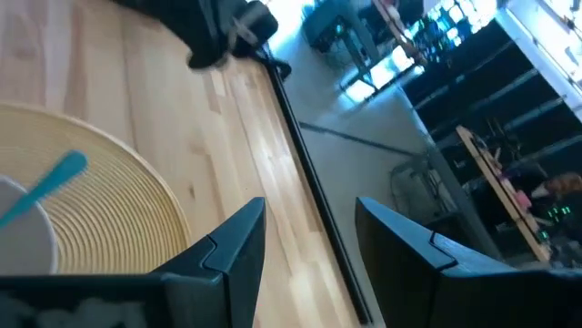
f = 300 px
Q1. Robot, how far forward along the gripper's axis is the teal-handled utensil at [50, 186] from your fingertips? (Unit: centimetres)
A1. Approximately 13.2 cm.

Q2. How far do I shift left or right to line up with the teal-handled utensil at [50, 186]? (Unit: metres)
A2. Left 0.217 m.

